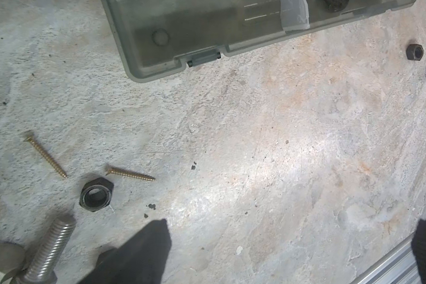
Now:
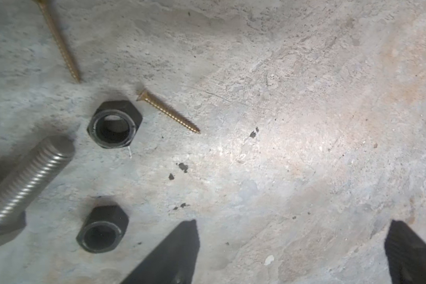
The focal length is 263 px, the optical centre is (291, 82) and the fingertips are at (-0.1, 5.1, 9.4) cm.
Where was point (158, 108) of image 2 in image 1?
[121, 174]
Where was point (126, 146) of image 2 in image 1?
[108, 205]
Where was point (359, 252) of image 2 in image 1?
[309, 221]
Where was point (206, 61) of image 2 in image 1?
[144, 133]
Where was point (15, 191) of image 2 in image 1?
[45, 257]
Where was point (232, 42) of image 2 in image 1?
[157, 116]
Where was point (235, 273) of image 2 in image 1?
[217, 268]
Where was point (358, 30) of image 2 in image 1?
[240, 75]
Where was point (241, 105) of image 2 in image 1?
[178, 152]
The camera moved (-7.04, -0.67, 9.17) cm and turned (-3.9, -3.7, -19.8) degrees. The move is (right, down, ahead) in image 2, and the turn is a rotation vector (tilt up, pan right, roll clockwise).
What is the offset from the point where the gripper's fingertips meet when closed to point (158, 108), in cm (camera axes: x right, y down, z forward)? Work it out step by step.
In image 1: (121, 174)
Lens distortion: small, but non-square pixels can throw off triangulation
Estimated depth ≈ 14.4 cm
Right of the camera = (x - centre x) · depth / focal length = (158 - 291) · 14.4 / 263 = -7.3 cm
Down from the camera = (y - centre y) · depth / focal length = (108 - 82) · 14.4 / 263 = 1.4 cm
Offset = (right, down, depth) - fingertips = (-7.3, 1.4, 14.4) - (-0.1, 5.1, 9.4) = (-7.2, -3.7, 5.0) cm
Between the fingers? no
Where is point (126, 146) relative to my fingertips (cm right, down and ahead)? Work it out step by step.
In image 1: (108, 205)
Lens distortion: small, but non-square pixels can throw off triangulation
Estimated depth ≈ 13.7 cm
Right of the camera ≈ -8.6 cm
Down from the camera ≈ 3.1 cm
Offset = (right, down, depth) - fingertips = (-8.6, 3.1, 13.7) - (-0.1, 5.1, 9.4) = (-8.5, -2.0, 4.3) cm
Between the fingers? no
